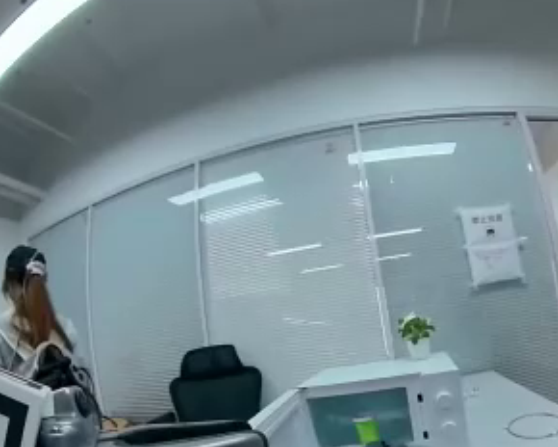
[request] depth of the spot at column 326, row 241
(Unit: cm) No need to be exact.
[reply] Approx. 178 centimetres.
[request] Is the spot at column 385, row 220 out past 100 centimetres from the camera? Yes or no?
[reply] Yes.
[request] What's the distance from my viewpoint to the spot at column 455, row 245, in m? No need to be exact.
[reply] Approx. 1.50 metres.
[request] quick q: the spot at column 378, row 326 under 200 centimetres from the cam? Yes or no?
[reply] Yes.
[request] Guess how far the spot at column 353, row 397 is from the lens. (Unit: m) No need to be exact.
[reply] Approx. 0.69 metres.
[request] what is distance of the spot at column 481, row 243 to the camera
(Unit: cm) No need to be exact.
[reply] Approx. 144 centimetres.
